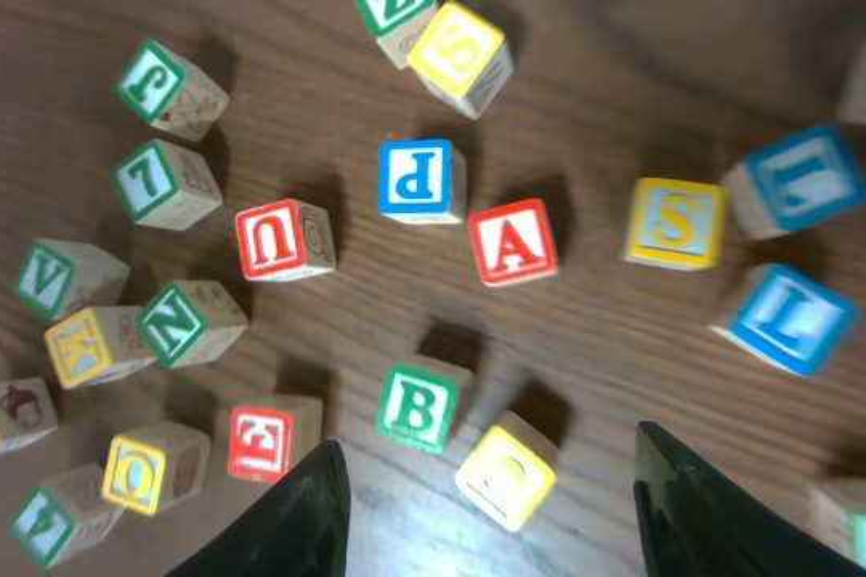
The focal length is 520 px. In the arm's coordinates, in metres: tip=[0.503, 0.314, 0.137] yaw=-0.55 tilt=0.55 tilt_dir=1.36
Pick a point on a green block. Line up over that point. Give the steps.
Green block: at (44, 523)
Where the gripper would land: (539, 391)
Gap right in the picture ≈ -0.231 m
Gap up in the picture ≈ -0.065 m
Picture right, in the arm's axes = (cos(yaw), sin(yaw)) = (cos(-0.55), sin(-0.55)) = (0.853, -0.523)
Picture up, in the arm's axes = (-sin(yaw), cos(yaw)) = (0.523, 0.853)
Move = gap right * picture right + gap up * picture up = -0.231 * (0.853, -0.523) + (-0.065) * (0.523, 0.853) = (-0.231, 0.065) m
New position = tip + move = (0.503, 0.314) + (-0.231, 0.065) = (0.272, 0.379) m
Distance to move = sqrt((-0.231)^2 + 0.065^2) = 0.240 m
Lined up before moving (within 0.02 m)? 0.240 >= 0.02, so no
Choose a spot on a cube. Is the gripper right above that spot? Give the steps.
Cube: at (796, 183)
Where the gripper would land: (539, 391)
Gap right in the picture ≈ 0.094 m
Gap up in the picture ≈ 0.079 m
Picture right, in the arm's axes = (cos(yaw), sin(yaw)) = (cos(-0.55), sin(-0.55)) = (0.853, -0.523)
Picture up, in the arm's axes = (-sin(yaw), cos(yaw)) = (0.523, 0.853)
Move = gap right * picture right + gap up * picture up = 0.094 * (0.853, -0.523) + 0.079 * (0.523, 0.853) = (0.121, 0.018) m
New position = tip + move = (0.503, 0.314) + (0.121, 0.018) = (0.624, 0.332) m
Distance to move = sqrt(0.121^2 + 0.018^2) = 0.122 m
Lined up (within 0.02 m)? 0.122 >= 0.02, so no
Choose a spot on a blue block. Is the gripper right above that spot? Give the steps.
Blue block: at (793, 321)
Where the gripper would land: (539, 391)
Gap right in the picture ≈ 0.092 m
Gap up in the picture ≈ 0.030 m
Picture right, in the arm's axes = (cos(yaw), sin(yaw)) = (cos(-0.55), sin(-0.55)) = (0.853, -0.523)
Picture up, in the arm's axes = (-sin(yaw), cos(yaw)) = (0.523, 0.853)
Move = gap right * picture right + gap up * picture up = 0.092 * (0.853, -0.523) + 0.030 * (0.523, 0.853) = (0.094, -0.023) m
New position = tip + move = (0.503, 0.314) + (0.094, -0.023) = (0.597, 0.291) m
Distance to move = sqrt(0.094^2 + (-0.023)^2) = 0.097 m
Lined up (within 0.02 m)? 0.097 >= 0.02, so no
